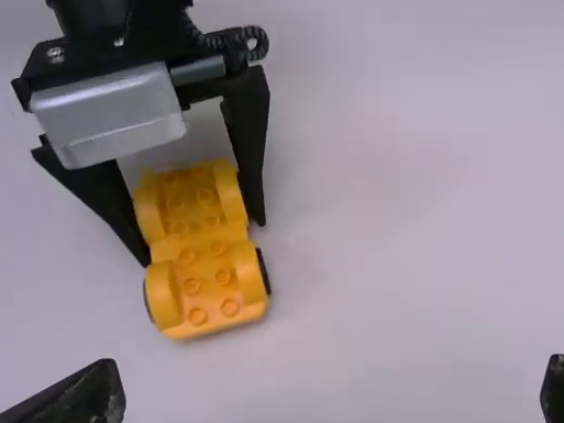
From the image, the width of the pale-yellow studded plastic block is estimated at 50mm.
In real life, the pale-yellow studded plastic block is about 90mm long.
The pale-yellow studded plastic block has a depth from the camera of 216mm.
